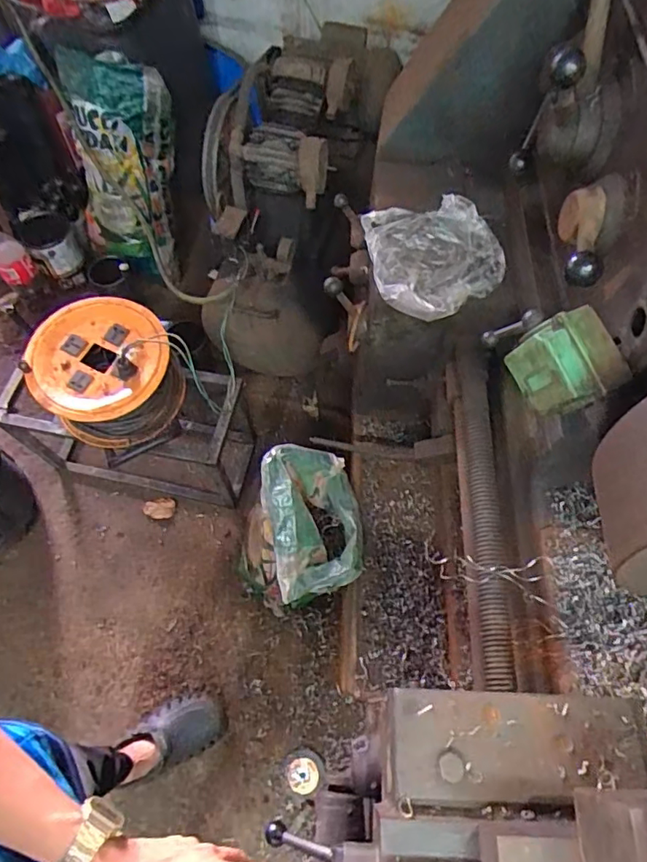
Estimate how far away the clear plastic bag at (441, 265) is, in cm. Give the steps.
Endpoints: (373, 277), (502, 248)
True span: about 21.0 cm
Span in pixels = sqrt((502 - 373)^2 + (277 - 248)^2) = 132 px
Focal length: about 540 px
Distance from the camera = focal length * true span / span in pixels = 540 * 21.0 / 132 = 85.9 cm
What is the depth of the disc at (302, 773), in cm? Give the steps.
Endpoints: (305, 748), (305, 798)
True span: about 11.4 cm
Span in pixels = 798 - 748 = 50 px
Distance from the camera = focal length * true span / span in pixels = 540 * 11.4 / 50 = 123.1 cm
